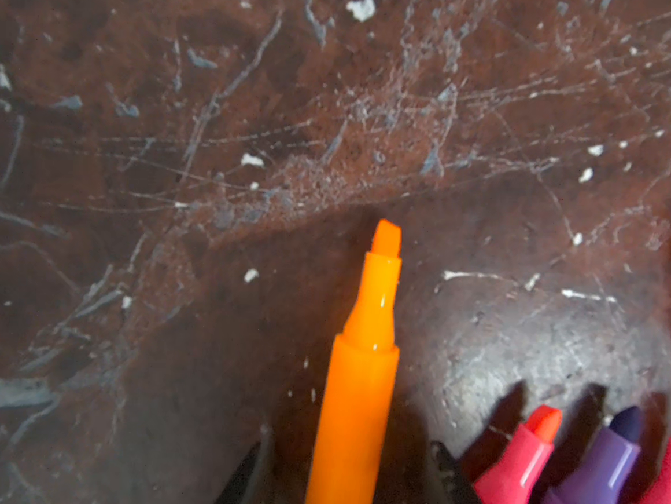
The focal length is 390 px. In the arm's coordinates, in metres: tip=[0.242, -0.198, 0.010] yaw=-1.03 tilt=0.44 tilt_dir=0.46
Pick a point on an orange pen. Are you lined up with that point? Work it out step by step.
Orange pen: pixel (364, 351)
Where the gripper would land: (349, 462)
Gap right in the picture ≈ 0.003 m
Gap up in the picture ≈ 0.028 m
Picture right, in the arm's axes = (cos(yaw), sin(yaw)) = (cos(-1.03), sin(-1.03)) = (0.515, -0.857)
Picture up, in the arm's axes = (-sin(yaw), cos(yaw)) = (0.857, 0.515)
Move = gap right × picture right + gap up × picture up = 0.003 × (0.515, -0.857) + 0.028 × (0.857, 0.515) = (0.026, 0.012) m
Target = tip + move = (0.242, -0.198) + (0.026, 0.012) = (0.268, -0.186) m
Distance to move = √(0.026² + 0.012²) = 0.029 m
Lined up (within 0.02 m)? 0.029 ≥ 0.02, so no
